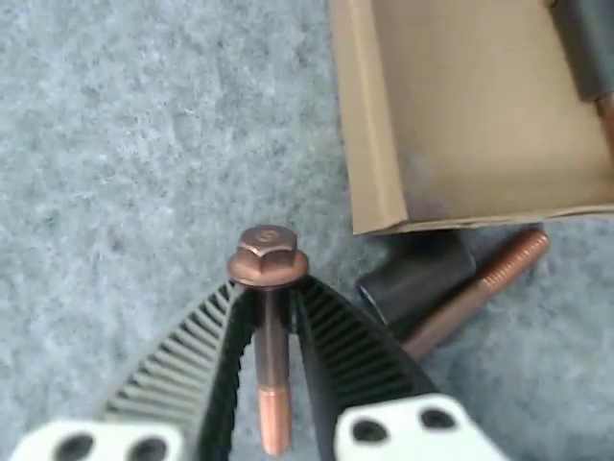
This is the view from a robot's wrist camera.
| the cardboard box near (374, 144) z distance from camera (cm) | 13 |
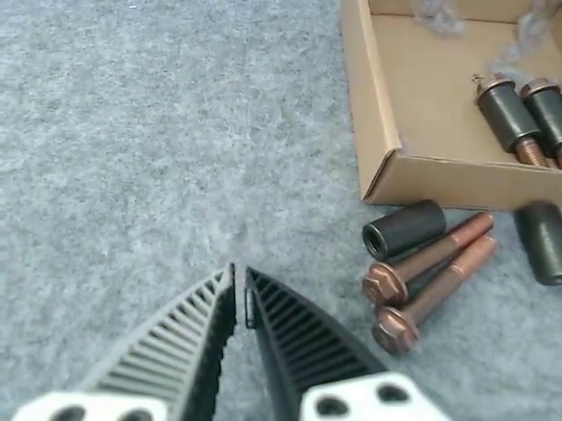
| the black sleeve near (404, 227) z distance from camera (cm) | 18 |
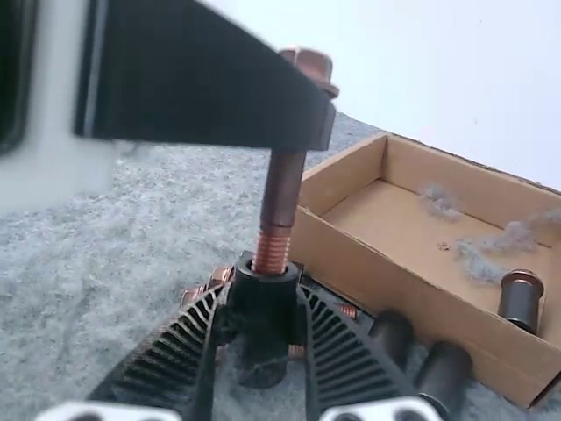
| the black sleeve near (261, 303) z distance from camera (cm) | 12 |
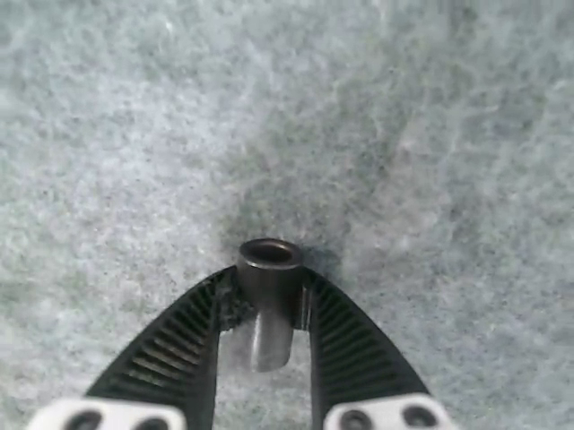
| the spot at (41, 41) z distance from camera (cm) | 10 |
